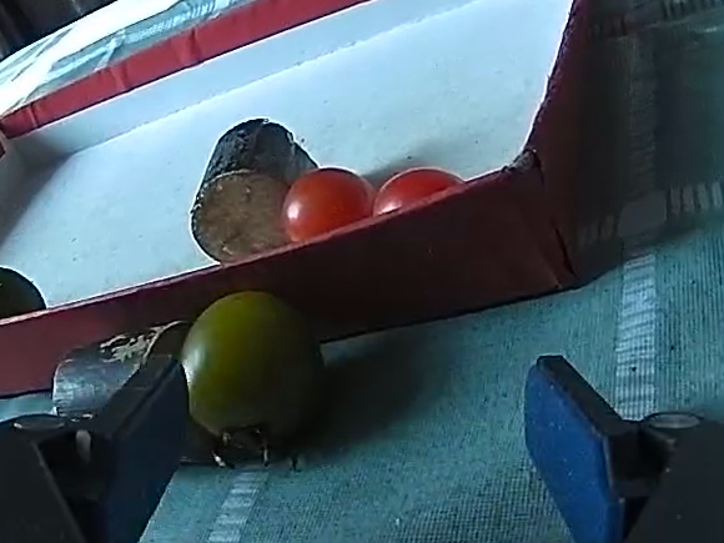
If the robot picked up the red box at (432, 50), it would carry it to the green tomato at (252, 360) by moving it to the left in the frame.
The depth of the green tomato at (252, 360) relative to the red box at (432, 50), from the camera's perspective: closer.
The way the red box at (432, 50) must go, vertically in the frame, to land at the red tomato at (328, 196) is down.
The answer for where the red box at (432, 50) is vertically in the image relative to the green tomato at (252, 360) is up.
